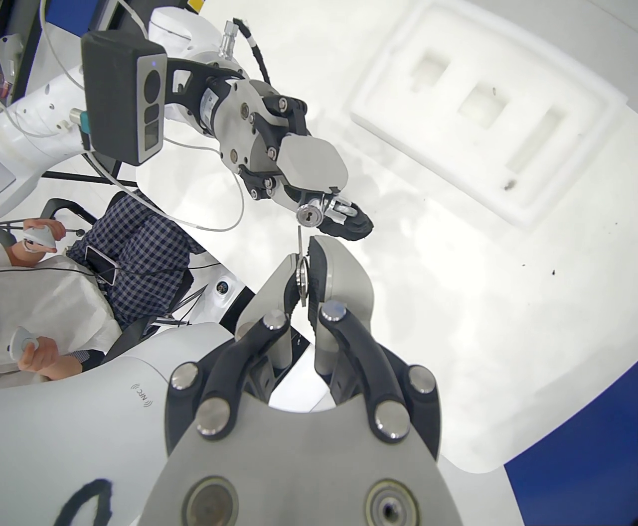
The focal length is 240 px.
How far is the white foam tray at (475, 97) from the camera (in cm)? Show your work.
Real size ≈ 21.8 cm
Edge pixels: (440, 175), (532, 34)
Size in the image = sqrt((532 - 440)^2 + (175 - 34)^2) = 168 px
Depth = focal length * real size / size in the image = 240 * 21.8 / 168 = 31.1 cm
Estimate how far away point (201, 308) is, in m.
0.892
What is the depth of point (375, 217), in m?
0.407
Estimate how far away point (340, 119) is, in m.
0.401
